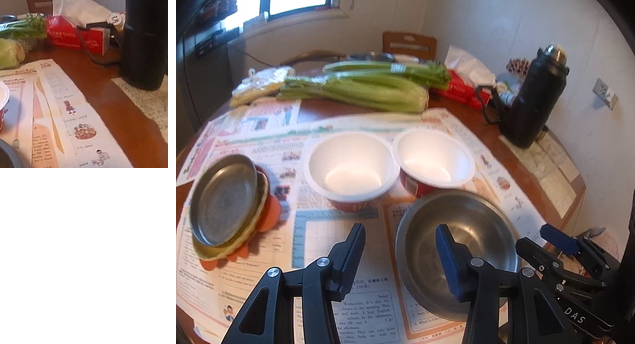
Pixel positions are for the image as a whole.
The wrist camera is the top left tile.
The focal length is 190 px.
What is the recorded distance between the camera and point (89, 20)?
1.571 ft

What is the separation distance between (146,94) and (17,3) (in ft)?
4.309

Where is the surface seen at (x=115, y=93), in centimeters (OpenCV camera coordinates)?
(5.9, 1.5, 35.0)

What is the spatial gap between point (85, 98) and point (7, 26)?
298 millimetres

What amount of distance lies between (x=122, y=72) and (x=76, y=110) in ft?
0.531

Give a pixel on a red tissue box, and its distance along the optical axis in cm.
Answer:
(71, 36), 47.9 cm

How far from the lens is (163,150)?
0.245m

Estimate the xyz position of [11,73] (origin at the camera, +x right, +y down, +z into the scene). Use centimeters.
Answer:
(-15.4, -2.7, 38.2)

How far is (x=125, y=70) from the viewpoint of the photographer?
1.282ft

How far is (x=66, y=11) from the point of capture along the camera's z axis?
19.10 inches

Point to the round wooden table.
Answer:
[129,116]

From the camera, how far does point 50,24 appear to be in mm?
491

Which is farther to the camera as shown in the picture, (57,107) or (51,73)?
(51,73)

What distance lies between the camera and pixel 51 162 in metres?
0.203

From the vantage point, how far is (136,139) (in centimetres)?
25.6

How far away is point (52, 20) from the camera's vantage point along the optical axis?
0.494 meters

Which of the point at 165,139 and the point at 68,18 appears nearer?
the point at 165,139

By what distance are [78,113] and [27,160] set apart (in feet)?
0.367

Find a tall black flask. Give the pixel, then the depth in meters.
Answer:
[147, 26], 0.315 meters

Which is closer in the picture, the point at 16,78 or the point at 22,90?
the point at 22,90
